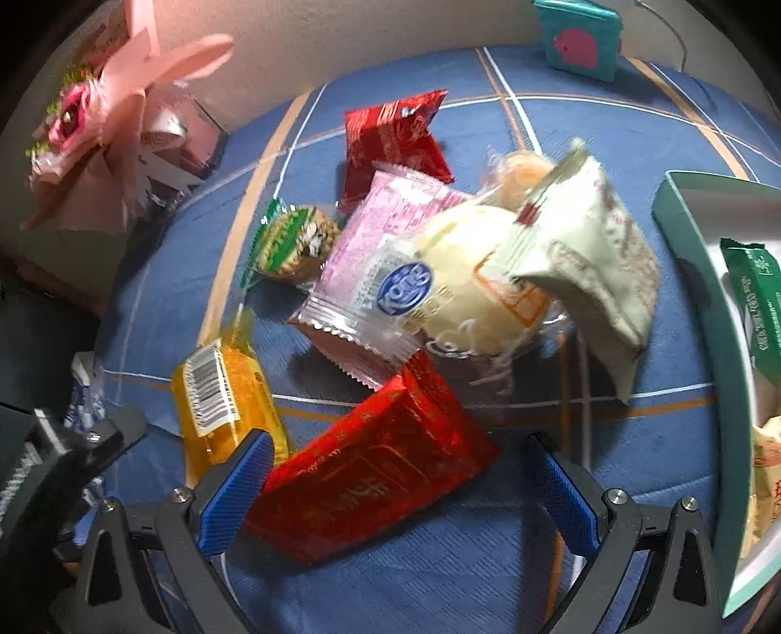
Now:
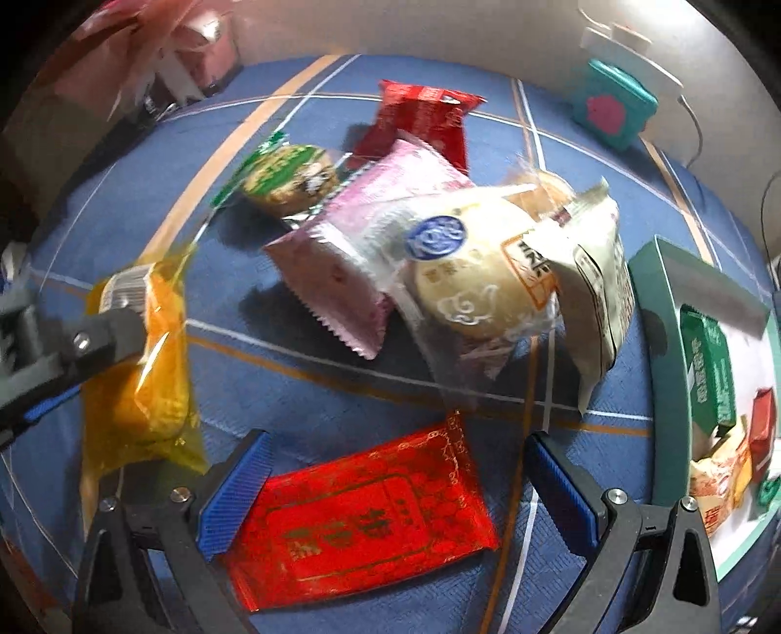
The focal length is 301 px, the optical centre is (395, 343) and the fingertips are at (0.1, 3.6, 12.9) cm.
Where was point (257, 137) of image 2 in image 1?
[261, 206]
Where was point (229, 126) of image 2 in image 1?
[234, 201]
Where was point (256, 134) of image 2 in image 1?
[259, 203]
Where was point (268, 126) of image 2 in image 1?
[267, 192]
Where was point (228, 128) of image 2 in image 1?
[233, 204]
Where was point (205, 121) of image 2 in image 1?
[212, 203]
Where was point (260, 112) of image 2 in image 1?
[257, 179]
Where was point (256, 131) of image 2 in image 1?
[258, 200]
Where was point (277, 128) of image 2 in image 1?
[275, 192]
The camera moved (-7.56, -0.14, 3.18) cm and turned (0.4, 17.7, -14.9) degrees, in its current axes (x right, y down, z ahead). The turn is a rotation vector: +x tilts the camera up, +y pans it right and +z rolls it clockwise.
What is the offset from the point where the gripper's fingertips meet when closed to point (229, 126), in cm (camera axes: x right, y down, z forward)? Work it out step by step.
Same point in image 1: (234, 201)
Lens distortion: too large to triangulate
Estimated depth ≈ 14.2 cm
Right of the camera ≈ -11.4 cm
Down from the camera ≈ -14.9 cm
Offset = (right, down, depth) - fingertips = (-11.4, -14.9, 14.2) - (0.1, 3.6, 12.9) = (-11.5, -18.5, 1.3) cm
Between the fingers? no
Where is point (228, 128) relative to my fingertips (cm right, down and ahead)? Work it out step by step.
Same point in image 1: (233, 204)
Lens distortion: too large to triangulate
Estimated depth ≈ 14.1 cm
Right of the camera ≈ -11.4 cm
Down from the camera ≈ -14.6 cm
Offset = (right, down, depth) - fingertips = (-11.4, -14.6, 14.1) - (0.1, 3.6, 12.9) = (-11.5, -18.2, 1.2) cm
Between the fingers? no
